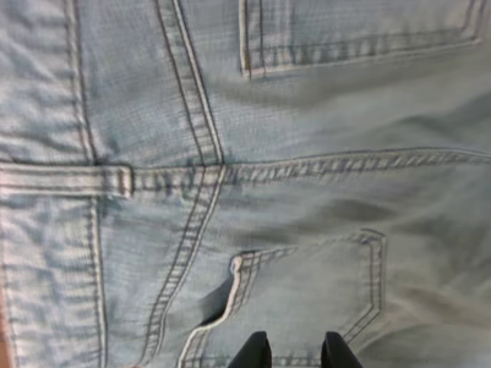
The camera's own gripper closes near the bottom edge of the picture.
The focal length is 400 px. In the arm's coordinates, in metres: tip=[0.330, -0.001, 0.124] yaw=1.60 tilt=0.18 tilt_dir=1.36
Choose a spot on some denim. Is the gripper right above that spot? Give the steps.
Denim: at (300, 165)
Going straight down, the gripper lands at: (253, 142)
Gap right in the picture: about 0.028 m
Gap up in the picture: about -0.015 m
Picture right, in the arm's axes = (cos(yaw), sin(yaw)) = (cos(1.60), sin(1.60)) = (-0.029, 1.000)
Picture up, in the arm's axes = (-sin(yaw), cos(yaw)) = (-1.000, -0.029)
Move = gap right * picture right + gap up * picture up = 0.028 * (-0.029, 1.000) + (-0.015) * (-1.000, -0.029) = (0.014, 0.028) m
Target = tip + move = (0.330, -0.001) + (0.014, 0.028) = (0.344, 0.027) m
Distance to move = sqrt(0.014^2 + 0.028^2) = 0.031 m
Lined up (within 0.02 m)? 0.031 >= 0.02, so no
